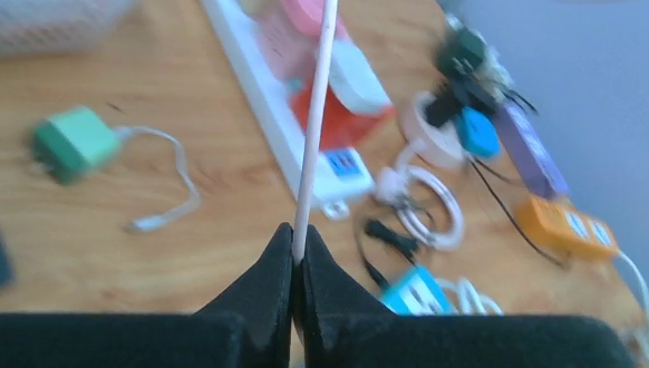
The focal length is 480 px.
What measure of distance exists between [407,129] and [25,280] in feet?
1.422

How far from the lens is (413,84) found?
67.4cm

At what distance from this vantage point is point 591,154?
2.564 ft

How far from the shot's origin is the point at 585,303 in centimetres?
62.0

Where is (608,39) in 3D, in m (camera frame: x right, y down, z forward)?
(0.435, -0.222, 0.751)

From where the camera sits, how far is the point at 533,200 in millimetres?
625

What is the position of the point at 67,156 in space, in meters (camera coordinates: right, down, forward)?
(-0.170, -0.018, 0.307)

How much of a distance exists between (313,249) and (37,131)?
0.879ft

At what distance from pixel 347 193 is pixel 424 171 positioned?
0.509ft

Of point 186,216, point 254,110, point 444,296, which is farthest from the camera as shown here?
point 254,110

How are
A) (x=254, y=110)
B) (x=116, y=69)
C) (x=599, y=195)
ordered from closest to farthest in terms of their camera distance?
(x=116, y=69), (x=254, y=110), (x=599, y=195)

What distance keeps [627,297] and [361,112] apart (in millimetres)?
540

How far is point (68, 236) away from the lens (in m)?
0.306

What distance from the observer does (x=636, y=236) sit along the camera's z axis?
74.6 centimetres

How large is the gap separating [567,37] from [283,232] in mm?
813

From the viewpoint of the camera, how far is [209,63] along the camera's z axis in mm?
466

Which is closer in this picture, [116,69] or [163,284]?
[163,284]

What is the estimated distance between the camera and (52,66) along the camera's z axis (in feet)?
1.197

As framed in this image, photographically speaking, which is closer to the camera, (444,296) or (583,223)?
(444,296)

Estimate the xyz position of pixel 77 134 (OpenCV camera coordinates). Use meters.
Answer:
(-0.168, -0.034, 0.317)

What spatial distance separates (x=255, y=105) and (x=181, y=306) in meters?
0.207

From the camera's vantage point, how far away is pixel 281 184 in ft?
1.429
